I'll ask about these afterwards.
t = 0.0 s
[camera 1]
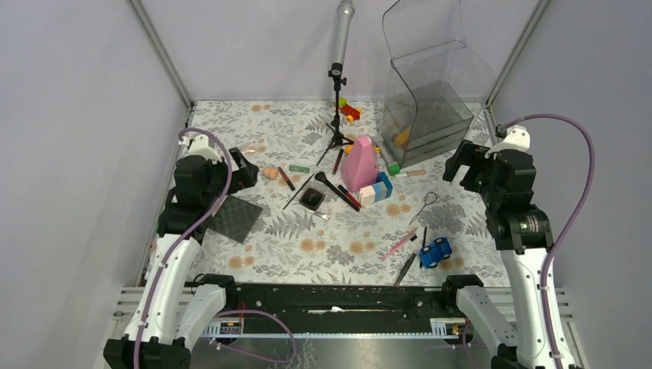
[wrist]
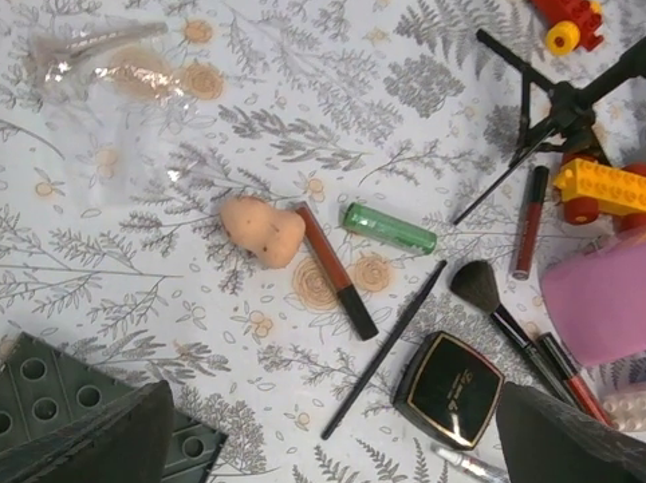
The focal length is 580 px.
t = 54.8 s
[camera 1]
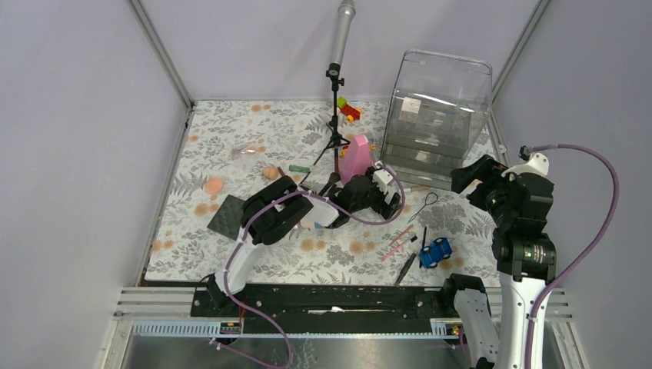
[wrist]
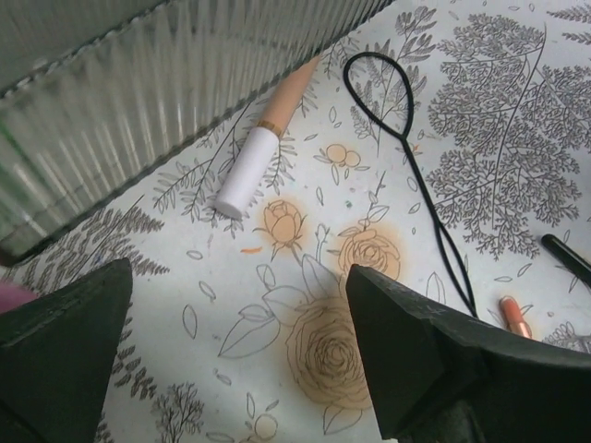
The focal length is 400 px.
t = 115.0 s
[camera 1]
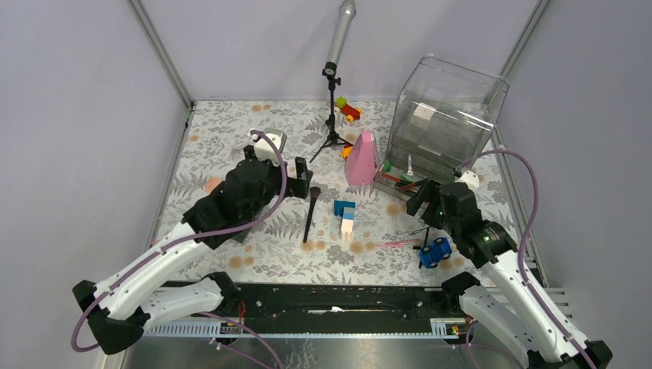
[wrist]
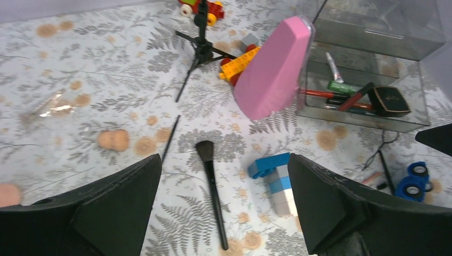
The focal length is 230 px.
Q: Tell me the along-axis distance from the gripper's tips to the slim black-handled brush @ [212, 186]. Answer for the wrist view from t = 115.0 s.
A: 4.0 inches.
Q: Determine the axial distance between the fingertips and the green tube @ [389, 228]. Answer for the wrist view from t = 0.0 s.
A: 9.1 inches.
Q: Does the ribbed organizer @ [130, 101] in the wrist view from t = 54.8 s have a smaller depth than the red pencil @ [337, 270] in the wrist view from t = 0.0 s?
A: Yes.
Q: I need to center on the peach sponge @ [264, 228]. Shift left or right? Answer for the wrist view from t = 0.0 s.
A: Left.
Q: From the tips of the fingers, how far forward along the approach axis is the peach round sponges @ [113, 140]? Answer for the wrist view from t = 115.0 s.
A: 6.1 inches.
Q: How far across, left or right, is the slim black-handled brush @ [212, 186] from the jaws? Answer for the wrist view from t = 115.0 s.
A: Left by 0.9 inches.
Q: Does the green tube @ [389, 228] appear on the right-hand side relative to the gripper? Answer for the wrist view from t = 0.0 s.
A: Yes.
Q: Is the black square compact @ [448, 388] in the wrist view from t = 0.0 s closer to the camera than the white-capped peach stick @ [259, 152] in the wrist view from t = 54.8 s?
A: No.
